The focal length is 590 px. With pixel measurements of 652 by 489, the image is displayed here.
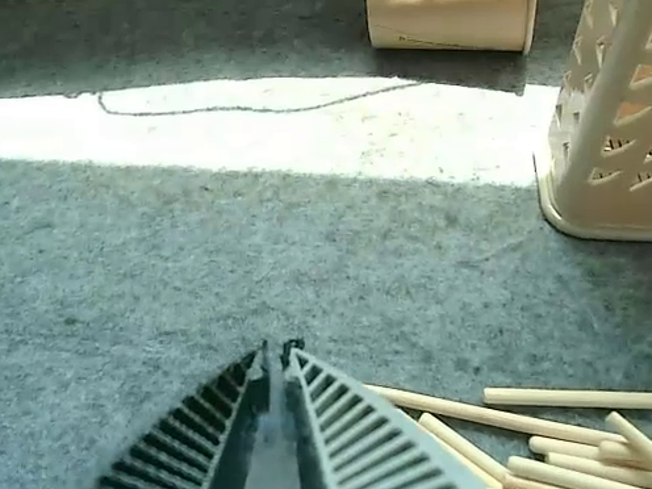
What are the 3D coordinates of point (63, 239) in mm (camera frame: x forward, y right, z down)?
(281, -127, -2)

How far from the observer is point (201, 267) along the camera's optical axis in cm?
26.6

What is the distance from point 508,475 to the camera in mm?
194

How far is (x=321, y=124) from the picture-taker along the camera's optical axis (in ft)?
1.084

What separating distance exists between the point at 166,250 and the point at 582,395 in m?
0.183

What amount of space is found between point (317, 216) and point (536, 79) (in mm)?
157

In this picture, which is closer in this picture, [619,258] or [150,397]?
[150,397]

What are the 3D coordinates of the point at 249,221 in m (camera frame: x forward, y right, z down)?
(0.284, -0.037, -0.011)

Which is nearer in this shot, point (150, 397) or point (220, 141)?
point (150, 397)

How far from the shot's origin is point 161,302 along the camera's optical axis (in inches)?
10.01

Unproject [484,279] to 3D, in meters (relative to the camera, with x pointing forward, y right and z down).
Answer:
(0.256, 0.067, 0.015)

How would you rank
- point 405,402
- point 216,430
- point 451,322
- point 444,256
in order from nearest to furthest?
point 216,430 → point 405,402 → point 451,322 → point 444,256

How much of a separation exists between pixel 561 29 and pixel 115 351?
31.9 centimetres

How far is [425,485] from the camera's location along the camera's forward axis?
8.5 centimetres

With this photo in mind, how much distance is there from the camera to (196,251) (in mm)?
272

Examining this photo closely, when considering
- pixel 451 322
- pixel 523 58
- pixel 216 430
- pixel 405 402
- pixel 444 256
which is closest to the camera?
pixel 216 430

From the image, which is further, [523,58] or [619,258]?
[523,58]

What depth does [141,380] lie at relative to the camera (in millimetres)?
231

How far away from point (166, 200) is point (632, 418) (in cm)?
22.2

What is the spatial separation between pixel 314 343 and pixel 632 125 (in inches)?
5.59

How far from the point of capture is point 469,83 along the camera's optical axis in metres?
0.346

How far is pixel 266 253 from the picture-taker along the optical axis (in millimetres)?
270

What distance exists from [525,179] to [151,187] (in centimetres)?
18.6
